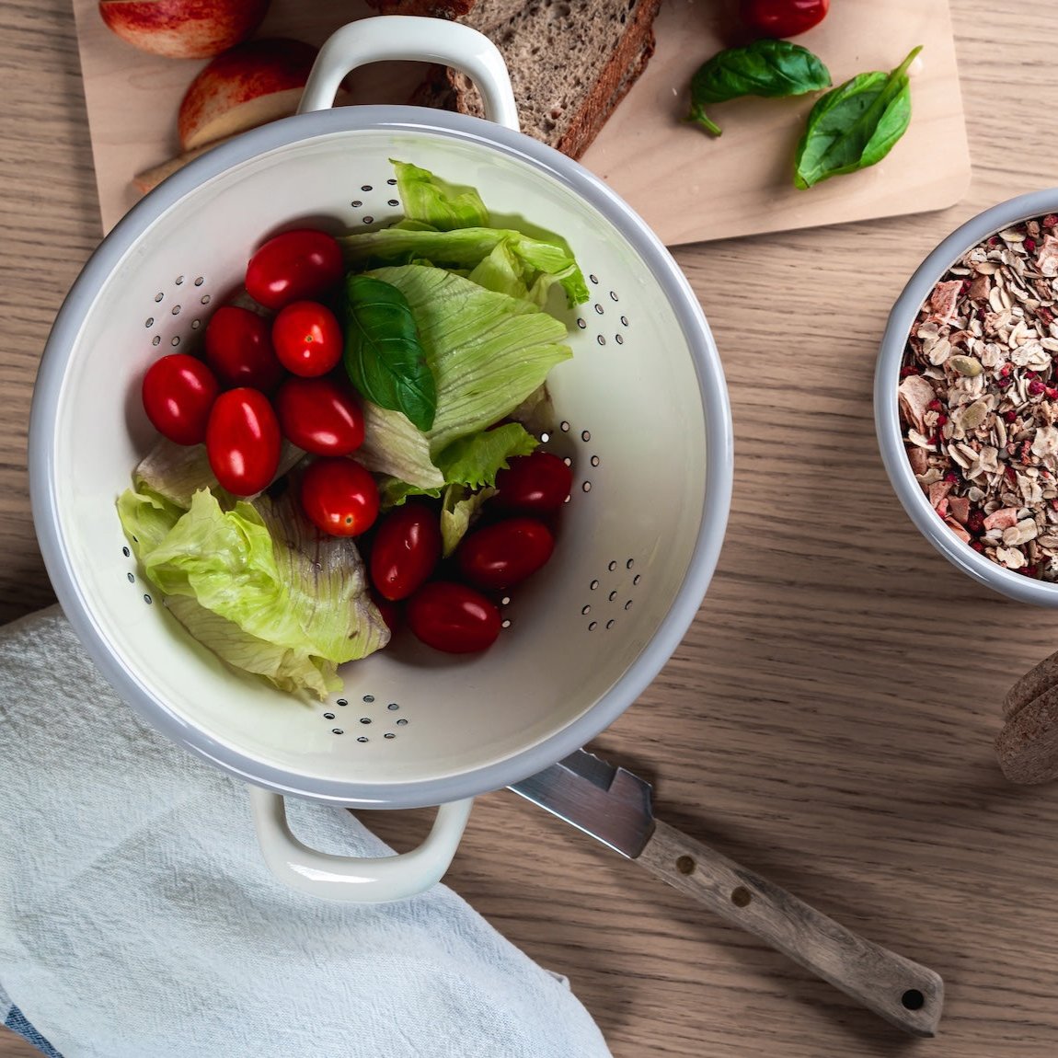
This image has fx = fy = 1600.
Tell which is farther away: the cherry tomato at 244,442 or the knife at 735,889.
Looks like the knife.
Tell which is farther away: the sliced apple at 245,89 or the gray rim of colander at 711,498.
Looks like the sliced apple.
Any idea how wide the cherry tomato at 244,442 is, in inches?
The cherry tomato at 244,442: about 1.0in.
What's the distance to the salad in colander at 359,440 from the camera position, in inches?
It's 21.8in away.
How wide does the salad in colander at 359,440 measure, in inches?
My estimate is 6.9in.
Does the gray rim of colander at 711,498 surpass 11in in width? Return a boolean.
False
gripper aperture needed for the knife at 735,889, in inches?
Looks like 0.8in.
